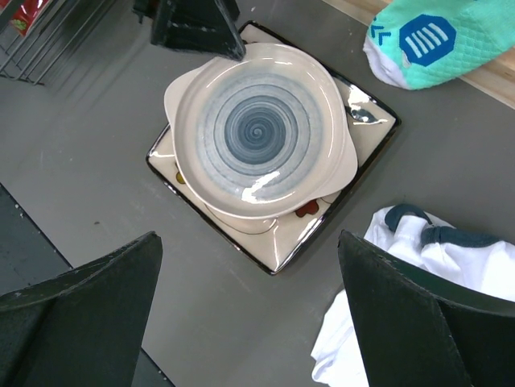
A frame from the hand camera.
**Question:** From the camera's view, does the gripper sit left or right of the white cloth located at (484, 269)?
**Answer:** Left

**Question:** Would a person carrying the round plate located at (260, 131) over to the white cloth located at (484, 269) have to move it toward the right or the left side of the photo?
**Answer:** Right

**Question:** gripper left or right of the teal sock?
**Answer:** Left

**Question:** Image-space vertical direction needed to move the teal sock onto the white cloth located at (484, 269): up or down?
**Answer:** Down

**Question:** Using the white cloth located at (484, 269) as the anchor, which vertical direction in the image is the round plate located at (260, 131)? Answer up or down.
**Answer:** Up

